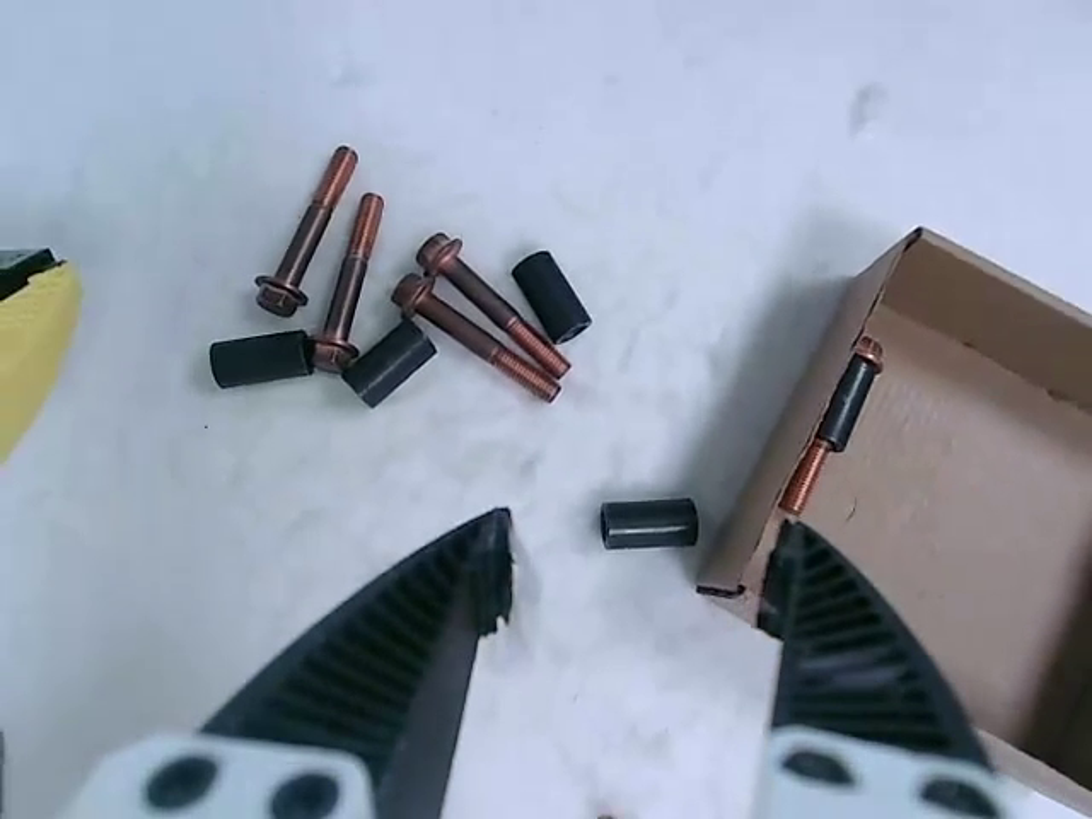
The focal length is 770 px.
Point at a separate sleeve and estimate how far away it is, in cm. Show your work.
Position in the image: (647, 522)
Opposite edges: (601, 527), (696, 522)
Apparent size = √((696 − 601)² + (527 − 522)²) = 95 px
Physical size ≈ 3.5 cm
Distance from the camera = focal length × physical size ÷ apparent size = 770 × 3.5 ÷ 95 = 28.4 cm
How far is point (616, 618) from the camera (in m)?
0.289
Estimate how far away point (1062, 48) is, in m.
0.350
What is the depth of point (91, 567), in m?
0.281
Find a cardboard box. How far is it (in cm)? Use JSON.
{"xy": [956, 512], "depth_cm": 30.3}
